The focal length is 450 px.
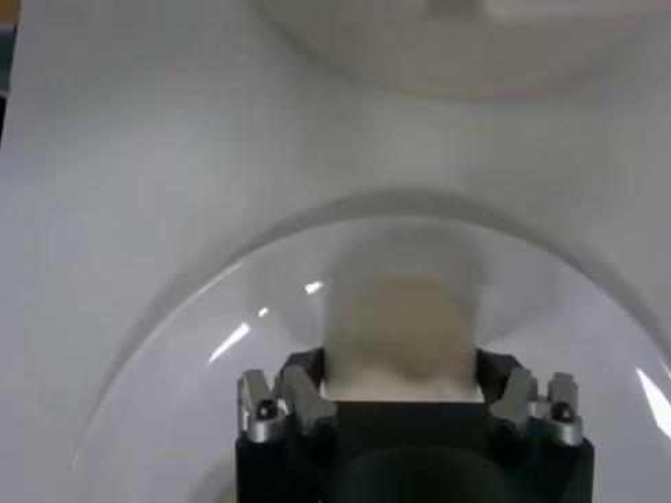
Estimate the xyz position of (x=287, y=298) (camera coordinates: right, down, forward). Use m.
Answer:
(-0.024, 0.024, 0.234)

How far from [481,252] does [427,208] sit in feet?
0.15

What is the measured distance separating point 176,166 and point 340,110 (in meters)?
0.10

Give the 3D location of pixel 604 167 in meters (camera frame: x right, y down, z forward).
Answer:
(0.157, -0.049, 0.247)

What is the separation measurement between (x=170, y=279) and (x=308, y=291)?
0.262 ft

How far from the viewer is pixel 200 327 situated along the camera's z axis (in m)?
0.23

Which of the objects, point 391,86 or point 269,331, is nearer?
point 269,331

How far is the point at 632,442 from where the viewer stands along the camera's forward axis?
22.1 cm

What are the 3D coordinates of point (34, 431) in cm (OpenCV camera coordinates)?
(-15.6, 9.4, 24.8)

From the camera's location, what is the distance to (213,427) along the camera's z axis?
0.771 feet

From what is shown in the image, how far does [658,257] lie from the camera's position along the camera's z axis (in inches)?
9.36

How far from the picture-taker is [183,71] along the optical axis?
275mm

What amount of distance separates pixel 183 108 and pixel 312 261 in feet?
0.41

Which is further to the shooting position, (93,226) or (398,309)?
(93,226)

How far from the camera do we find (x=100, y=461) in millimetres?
225

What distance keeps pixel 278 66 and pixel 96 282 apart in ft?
0.53

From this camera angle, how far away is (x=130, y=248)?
260 millimetres

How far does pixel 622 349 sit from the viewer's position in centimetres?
22.1

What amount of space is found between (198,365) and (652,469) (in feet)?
0.80

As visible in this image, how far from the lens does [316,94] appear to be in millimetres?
267

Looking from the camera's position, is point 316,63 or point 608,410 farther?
point 316,63
